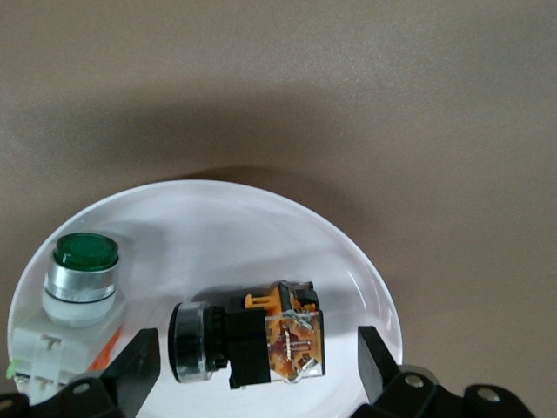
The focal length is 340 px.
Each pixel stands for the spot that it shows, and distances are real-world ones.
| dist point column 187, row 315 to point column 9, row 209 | 100 millimetres |
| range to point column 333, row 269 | 165 millimetres |
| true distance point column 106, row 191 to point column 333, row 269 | 115 millimetres |
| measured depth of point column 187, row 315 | 152 millimetres |
